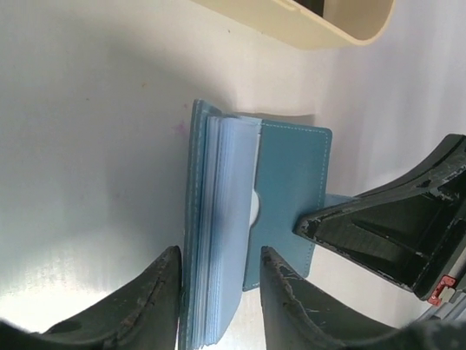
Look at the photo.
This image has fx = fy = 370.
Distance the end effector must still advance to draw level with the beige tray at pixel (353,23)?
about 133 millimeters

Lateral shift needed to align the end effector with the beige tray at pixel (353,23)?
right 75 millimeters

